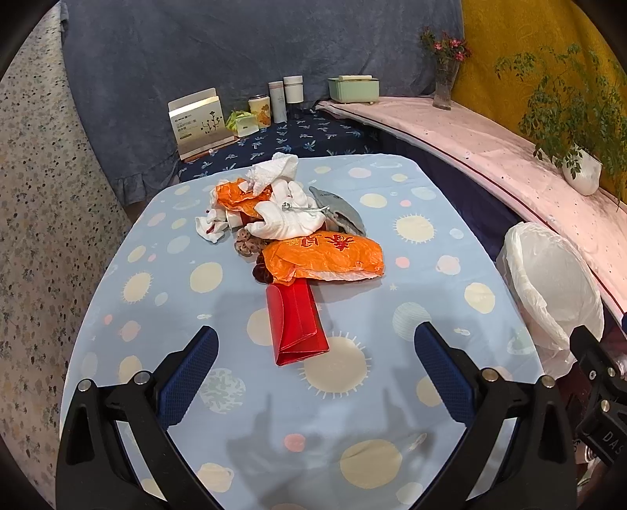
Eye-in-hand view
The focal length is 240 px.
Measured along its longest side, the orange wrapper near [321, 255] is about 0.140 m.
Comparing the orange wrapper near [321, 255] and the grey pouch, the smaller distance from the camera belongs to the orange wrapper.
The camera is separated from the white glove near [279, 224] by 0.275 m.
